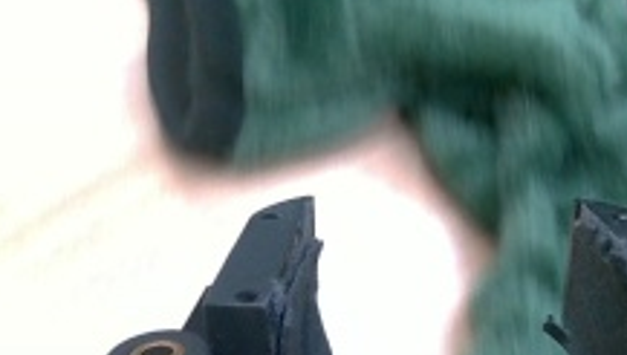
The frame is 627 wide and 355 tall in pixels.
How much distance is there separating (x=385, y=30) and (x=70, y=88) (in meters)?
0.076

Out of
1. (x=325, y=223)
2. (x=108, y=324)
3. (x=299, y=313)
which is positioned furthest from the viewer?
(x=325, y=223)

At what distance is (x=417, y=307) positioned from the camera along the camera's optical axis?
0.454ft

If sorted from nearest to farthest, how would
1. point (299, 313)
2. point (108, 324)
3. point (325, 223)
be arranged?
point (299, 313)
point (108, 324)
point (325, 223)

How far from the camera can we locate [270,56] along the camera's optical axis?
0.149 m

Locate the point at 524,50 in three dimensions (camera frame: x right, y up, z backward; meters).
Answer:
(0.050, 0.030, -0.146)

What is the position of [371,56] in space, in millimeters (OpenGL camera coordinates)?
(14, 29, -155)

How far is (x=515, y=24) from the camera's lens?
0.148 meters

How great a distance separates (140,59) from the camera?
0.553 feet

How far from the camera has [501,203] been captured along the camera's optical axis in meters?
0.146

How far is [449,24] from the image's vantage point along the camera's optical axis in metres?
0.150

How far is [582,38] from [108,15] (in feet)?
0.398

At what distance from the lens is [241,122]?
0.147 metres

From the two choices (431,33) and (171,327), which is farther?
(431,33)

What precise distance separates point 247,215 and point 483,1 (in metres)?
0.076

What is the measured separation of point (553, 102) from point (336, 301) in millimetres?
69

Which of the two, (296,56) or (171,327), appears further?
(296,56)

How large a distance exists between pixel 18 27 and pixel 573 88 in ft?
0.448

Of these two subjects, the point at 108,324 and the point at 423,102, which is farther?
the point at 423,102

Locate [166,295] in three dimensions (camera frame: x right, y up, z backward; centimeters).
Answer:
(-3.0, -2.4, -13.1)

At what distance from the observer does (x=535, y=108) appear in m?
0.147

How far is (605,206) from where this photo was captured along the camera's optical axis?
0.308 ft
